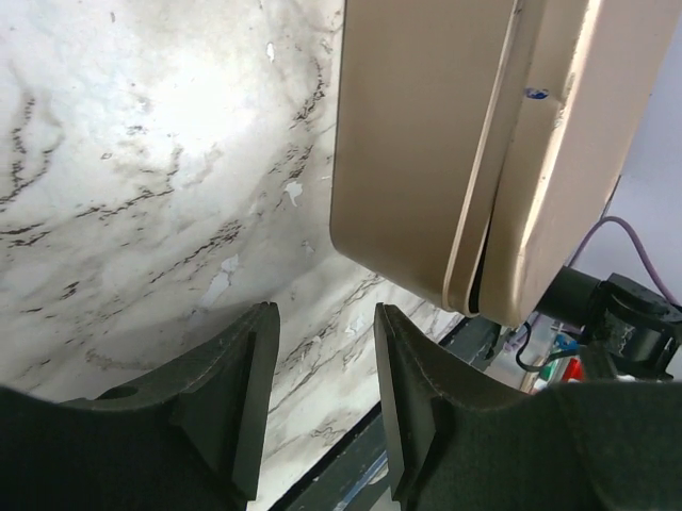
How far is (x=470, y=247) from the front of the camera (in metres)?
0.124

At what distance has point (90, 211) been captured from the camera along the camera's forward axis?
95 millimetres

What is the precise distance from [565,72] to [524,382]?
810mm

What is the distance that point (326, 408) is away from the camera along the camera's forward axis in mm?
226

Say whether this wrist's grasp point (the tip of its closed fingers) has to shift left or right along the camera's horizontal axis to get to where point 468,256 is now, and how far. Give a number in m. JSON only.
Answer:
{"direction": "right", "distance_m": 0.044}

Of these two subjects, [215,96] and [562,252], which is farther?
[562,252]

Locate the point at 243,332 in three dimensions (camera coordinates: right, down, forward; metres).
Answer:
(-0.027, 0.019, 0.113)

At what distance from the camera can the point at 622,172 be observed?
639 millimetres

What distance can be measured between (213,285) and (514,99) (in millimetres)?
101

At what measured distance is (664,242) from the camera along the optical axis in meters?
0.649

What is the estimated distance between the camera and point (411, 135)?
126mm

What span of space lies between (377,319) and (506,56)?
86 millimetres

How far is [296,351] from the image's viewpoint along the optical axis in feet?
0.599

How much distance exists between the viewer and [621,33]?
4.60 inches

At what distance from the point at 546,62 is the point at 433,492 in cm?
9.5

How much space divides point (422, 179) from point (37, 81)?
9.6 centimetres

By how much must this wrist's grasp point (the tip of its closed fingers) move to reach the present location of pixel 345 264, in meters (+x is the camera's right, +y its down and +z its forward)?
(0.007, -0.017, 0.035)

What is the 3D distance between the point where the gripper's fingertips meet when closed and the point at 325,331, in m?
0.047

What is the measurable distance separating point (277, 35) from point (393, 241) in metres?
0.072

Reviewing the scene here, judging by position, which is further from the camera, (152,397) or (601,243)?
(601,243)

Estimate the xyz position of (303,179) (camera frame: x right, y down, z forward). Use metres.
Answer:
(-0.014, -0.028, 0.143)

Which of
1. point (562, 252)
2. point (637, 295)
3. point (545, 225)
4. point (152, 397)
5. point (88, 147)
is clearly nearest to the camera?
point (152, 397)

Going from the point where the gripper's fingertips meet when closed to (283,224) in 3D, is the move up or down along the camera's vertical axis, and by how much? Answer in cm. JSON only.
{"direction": "up", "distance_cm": 3.2}

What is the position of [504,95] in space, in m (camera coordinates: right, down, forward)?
(0.040, -0.041, 0.104)

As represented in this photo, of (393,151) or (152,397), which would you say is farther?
(393,151)

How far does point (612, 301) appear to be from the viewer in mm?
422

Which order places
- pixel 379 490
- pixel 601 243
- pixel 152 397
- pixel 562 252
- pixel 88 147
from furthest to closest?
pixel 601 243 → pixel 379 490 → pixel 562 252 → pixel 88 147 → pixel 152 397
